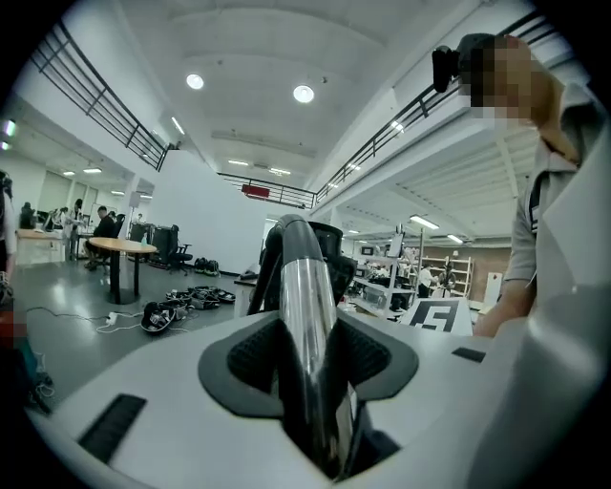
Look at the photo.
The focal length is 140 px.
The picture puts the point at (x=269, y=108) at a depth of 4.07 meters.
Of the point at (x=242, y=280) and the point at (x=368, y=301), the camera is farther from the point at (x=368, y=301).
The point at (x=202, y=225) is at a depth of 3.63 meters.
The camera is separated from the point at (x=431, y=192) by 2.41 meters.
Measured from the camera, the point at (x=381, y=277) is 2.19 meters away.
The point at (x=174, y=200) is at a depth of 3.28 meters.
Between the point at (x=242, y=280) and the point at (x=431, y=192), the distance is 3.72 meters.
